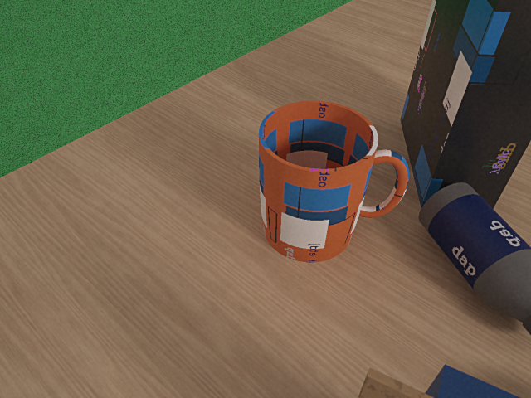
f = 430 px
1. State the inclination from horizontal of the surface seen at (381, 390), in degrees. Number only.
73
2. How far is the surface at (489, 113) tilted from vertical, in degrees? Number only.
0
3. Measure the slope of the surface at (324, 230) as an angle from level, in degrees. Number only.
88
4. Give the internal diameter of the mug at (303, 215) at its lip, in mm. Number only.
83
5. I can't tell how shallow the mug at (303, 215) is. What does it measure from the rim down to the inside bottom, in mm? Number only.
105
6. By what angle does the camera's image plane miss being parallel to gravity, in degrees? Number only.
45
